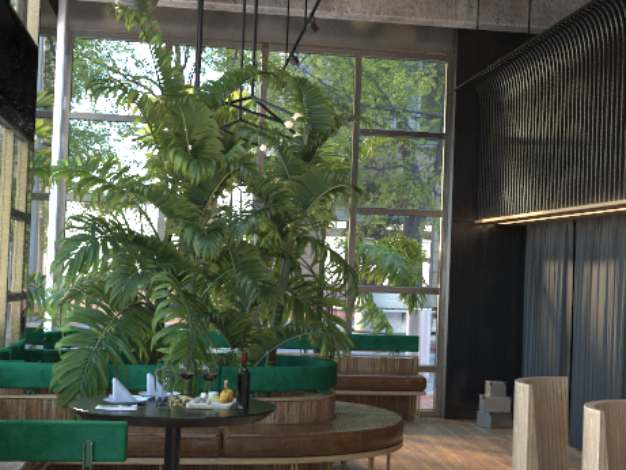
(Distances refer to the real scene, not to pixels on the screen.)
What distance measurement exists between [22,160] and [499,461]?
4.42 m

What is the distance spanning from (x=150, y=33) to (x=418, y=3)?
12.1ft

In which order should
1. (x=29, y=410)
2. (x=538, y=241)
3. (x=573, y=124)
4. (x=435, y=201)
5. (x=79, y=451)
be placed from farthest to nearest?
(x=435, y=201) > (x=538, y=241) > (x=573, y=124) > (x=29, y=410) > (x=79, y=451)

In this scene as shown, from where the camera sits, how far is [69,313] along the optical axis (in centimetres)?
784

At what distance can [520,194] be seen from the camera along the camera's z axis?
1090 centimetres

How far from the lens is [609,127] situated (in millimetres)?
8600

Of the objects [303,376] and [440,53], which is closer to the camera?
[303,376]

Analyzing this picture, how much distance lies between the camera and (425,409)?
41.1 feet

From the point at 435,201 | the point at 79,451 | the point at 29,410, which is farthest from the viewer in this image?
the point at 435,201

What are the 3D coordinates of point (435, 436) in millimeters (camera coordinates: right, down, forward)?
(1126, 1848, 11000)

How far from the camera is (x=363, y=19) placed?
11.9m

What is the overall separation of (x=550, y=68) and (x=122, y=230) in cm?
387

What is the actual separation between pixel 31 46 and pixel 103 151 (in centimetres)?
427

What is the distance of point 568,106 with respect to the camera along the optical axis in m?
9.53

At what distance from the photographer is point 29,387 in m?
7.86

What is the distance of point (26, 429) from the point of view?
506cm

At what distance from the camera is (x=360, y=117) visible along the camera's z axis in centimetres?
882

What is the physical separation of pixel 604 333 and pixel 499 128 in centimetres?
275

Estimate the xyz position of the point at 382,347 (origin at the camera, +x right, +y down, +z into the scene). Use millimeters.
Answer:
(716, 1146, 12324)

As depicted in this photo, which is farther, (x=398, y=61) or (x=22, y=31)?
(x=398, y=61)

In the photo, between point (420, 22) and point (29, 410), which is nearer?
point (29, 410)

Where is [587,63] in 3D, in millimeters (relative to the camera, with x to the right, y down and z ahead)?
(2103, -1320, 9113)

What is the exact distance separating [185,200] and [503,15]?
4.78 metres
